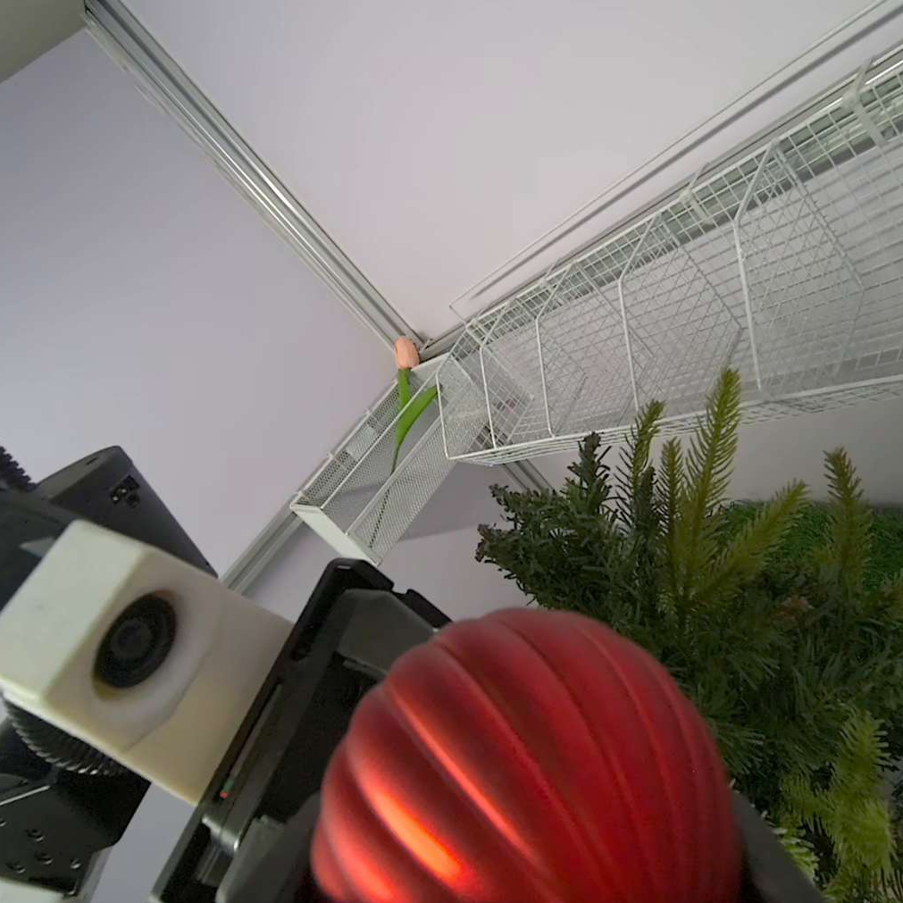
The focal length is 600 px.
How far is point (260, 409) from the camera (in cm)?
84.1
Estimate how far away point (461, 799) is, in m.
0.068
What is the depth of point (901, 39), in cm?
31.1
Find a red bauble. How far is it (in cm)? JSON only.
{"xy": [527, 840], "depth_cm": 6.6}
